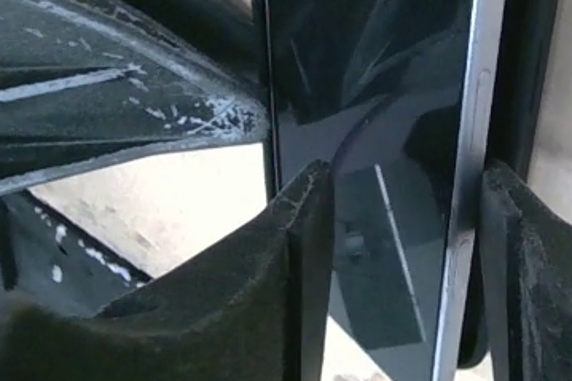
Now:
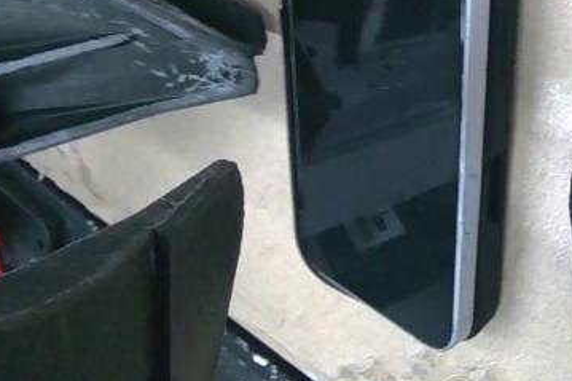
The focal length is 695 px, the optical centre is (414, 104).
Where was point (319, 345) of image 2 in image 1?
hidden
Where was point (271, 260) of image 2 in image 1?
hidden
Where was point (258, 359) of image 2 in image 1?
hidden
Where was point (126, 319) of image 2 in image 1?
on the gripper
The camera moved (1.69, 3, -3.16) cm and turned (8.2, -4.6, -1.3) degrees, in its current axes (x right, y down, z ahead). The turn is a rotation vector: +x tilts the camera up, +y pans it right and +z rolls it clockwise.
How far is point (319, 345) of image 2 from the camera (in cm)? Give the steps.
In image 1: hidden, so can't triangulate
Estimated depth ≈ 26.5 cm
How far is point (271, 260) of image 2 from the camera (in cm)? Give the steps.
In image 1: hidden, so can't triangulate
Estimated depth ≈ 26.9 cm
